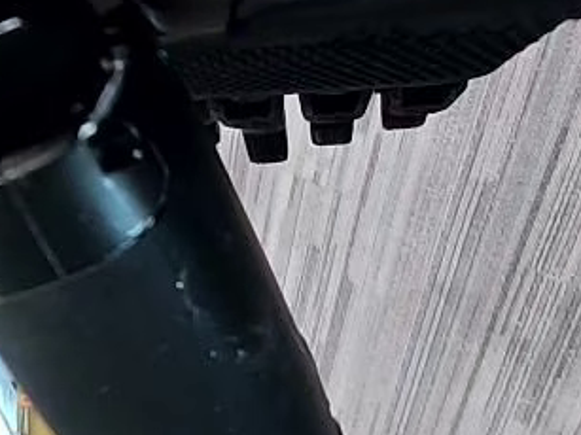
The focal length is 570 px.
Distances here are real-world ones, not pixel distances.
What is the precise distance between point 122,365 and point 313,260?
929 millimetres

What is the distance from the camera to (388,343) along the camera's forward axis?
0.85 m

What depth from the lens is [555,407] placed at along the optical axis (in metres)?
0.65

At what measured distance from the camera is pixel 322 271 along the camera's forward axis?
0.97 m

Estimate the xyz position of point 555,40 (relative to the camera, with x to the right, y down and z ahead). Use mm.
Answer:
(291, -193, 677)

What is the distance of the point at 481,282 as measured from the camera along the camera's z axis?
732 mm

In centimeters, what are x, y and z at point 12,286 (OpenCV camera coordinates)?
(-3.0, 0.7, 6.0)

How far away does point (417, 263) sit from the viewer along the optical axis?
0.82 metres

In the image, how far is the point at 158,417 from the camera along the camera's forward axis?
2.74 inches

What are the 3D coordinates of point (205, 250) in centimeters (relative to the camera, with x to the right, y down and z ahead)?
(-1.0, 0.4, 6.7)

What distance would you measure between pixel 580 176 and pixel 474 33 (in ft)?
2.13

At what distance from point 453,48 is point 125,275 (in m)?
0.05

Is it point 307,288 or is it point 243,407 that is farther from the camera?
point 307,288

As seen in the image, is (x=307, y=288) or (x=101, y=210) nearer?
(x=101, y=210)

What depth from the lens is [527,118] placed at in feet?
2.29

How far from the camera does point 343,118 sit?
13.0cm

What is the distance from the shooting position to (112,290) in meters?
0.06

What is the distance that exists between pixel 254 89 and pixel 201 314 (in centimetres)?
3.1

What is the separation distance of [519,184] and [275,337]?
2.245 ft

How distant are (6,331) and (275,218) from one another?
3.350ft
